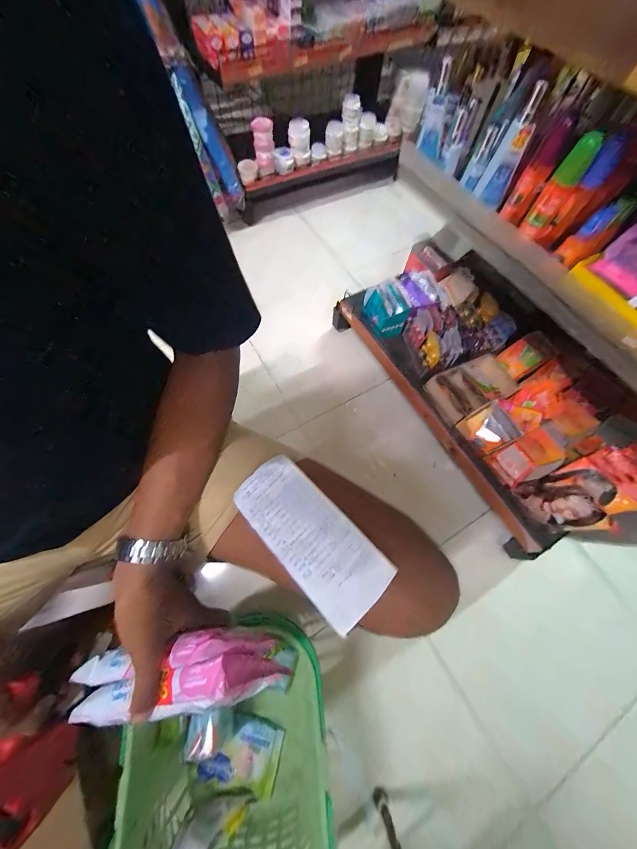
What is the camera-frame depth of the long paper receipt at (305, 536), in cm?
28.1
